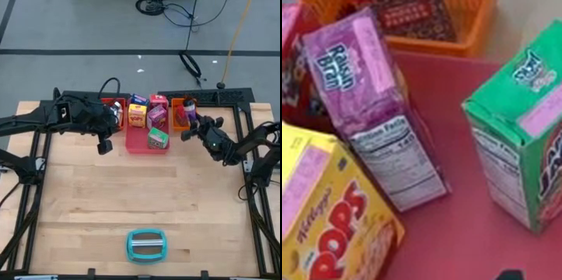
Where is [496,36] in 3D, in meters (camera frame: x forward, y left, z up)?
(0.461, -0.063, 0.085)

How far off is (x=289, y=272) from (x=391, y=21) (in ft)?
0.704

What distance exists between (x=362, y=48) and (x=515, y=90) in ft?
0.296

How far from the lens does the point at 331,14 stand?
0.458m

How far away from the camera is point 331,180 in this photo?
0.292 meters

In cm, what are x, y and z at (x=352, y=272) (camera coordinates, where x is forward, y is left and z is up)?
(32.9, 4.0, -7.9)

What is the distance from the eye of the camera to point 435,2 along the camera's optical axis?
412mm

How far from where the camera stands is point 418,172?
1.133ft

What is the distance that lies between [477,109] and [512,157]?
30 millimetres

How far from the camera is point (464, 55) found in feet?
1.282

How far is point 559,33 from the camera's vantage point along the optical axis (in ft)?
0.952

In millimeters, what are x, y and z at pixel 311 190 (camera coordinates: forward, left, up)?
(278, 53, -26)

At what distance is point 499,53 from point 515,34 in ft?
0.074

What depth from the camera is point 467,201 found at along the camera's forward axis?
389 millimetres

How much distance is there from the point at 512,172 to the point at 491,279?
0.315 feet

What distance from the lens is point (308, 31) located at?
0.357m

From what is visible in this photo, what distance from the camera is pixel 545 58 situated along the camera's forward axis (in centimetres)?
28.5
